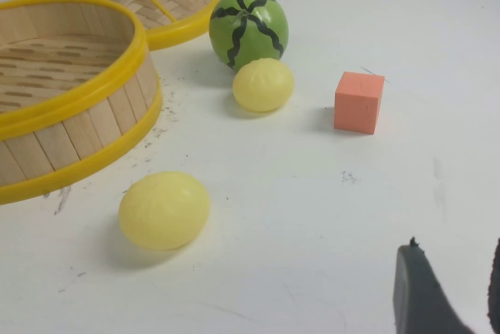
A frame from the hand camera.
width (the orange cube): 3.5 cm.
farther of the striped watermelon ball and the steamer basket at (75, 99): The striped watermelon ball.
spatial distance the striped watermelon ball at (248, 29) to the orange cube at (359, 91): 11.7 cm.
